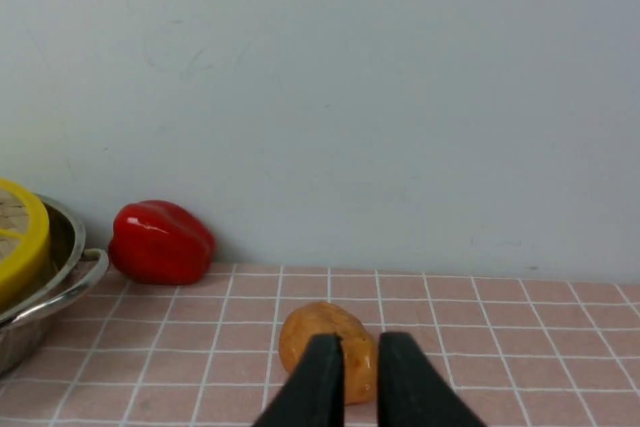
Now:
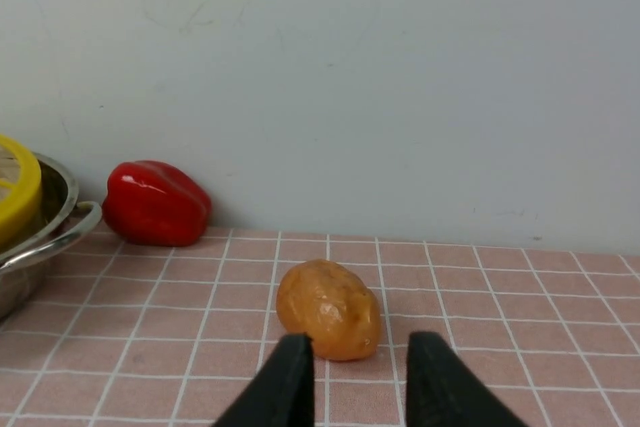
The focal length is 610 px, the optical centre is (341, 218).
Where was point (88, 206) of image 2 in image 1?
[95, 254]
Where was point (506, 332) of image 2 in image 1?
[503, 369]
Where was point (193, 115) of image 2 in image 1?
[195, 158]
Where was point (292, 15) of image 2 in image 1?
[289, 61]
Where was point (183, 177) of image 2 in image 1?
[186, 216]
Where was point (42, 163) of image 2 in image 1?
[49, 207]
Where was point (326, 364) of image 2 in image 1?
hidden
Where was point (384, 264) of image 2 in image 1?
[384, 299]
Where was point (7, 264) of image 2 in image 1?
[18, 318]
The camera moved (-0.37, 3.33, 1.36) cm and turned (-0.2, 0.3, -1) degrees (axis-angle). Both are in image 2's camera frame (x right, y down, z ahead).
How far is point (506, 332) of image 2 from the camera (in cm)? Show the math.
In image 1: (503, 369)
Lens distortion: small
Corrected for the turn = (503, 369) rotated by (0.2, -0.3, 1) degrees = (497, 369)
Disparity in y = 369 - 332 = 37 px
Pixels from centre = 369 - 218 = 151 px
Depth = (focal length × move down - pixels from centre × move ahead) / disparity = (610 × 3.33 - 151 × 1.36) / 37 = (2031.3 - 205.36) / 37 = 1825.94 / 37 = 49.3 cm
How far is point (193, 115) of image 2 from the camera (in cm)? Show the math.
In image 1: (195, 158)
Lens distortion: small
Corrected for the turn = (195, 158) rotated by (0.2, -0.3, 1) degrees = (193, 153)
Disparity in y = 153 - 115 = 38 px
Pixels from centre = 153 - 218 = -65 px
Depth = (focal length × move down - pixels from centre × move ahead) / disparity = (610 × 3.33 - (-65) × 1.36) / 38 = (2031.3 - (-88.4)) / 38 = 2119.7 / 38 = 55.8 cm
